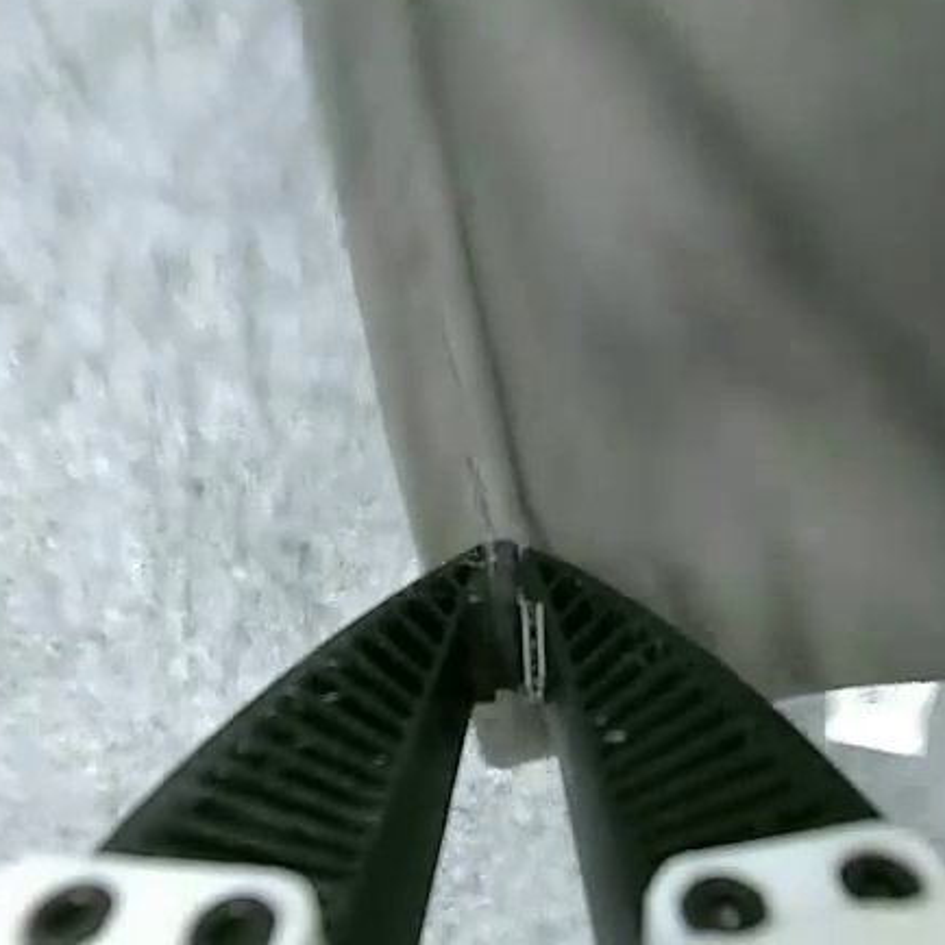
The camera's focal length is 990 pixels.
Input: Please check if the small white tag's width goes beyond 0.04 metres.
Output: Nope.
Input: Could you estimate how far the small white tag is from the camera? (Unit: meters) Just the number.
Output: 0.168
